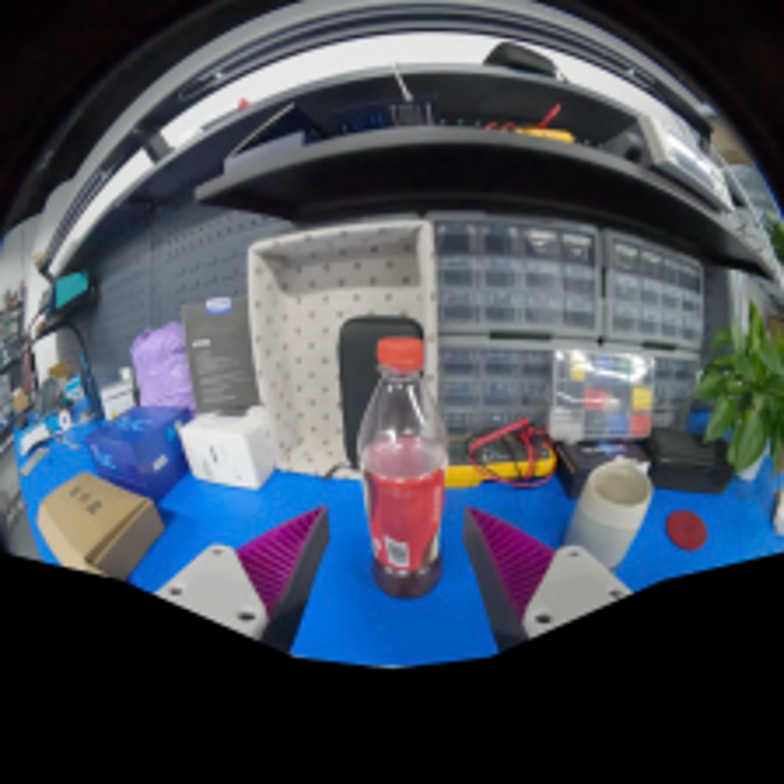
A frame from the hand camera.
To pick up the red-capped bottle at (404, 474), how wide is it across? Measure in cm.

6 centimetres

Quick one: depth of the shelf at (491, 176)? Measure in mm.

348 millimetres

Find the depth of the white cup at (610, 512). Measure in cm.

21 centimetres

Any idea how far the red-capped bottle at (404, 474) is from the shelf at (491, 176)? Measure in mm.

419 millimetres

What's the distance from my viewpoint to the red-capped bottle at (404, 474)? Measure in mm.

205 millimetres

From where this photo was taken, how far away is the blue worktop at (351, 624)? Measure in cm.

23 centimetres

